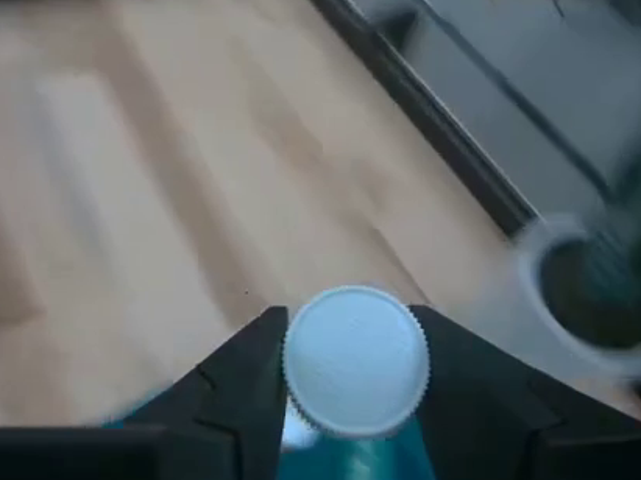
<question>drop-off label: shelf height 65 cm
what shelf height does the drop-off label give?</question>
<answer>the label gives a shelf height of 65 cm.</answer>
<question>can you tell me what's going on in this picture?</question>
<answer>a dark gripper is around a white-capped teal object over a light wooden surface, with a blurry whitish round container off to the right.</answer>
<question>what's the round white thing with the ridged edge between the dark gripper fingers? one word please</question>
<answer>cap</answer>
<question>Pixel (598, 356) is less than 60 cm from camera, true?</question>
<answer>yes</answer>
<question>Which sits further from the lens, pixel (322, 3) or the bottle at (356, 363)?</question>
<answer>The more distant is pixel (322, 3).</answer>
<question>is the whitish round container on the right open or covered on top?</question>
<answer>open at the top</answer>
<question>depth from camera for pixel (325, 30)</question>
<answer>49.2 cm, roughly.</answer>
<question>Between pixel (7, 137) and pixel (537, 19), which is further from where the shot was taken?</question>
<answer>The farther one is pixel (537, 19).</answer>
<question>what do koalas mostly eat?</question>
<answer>koalas mostly eat eucalyptus leaves.</answer>
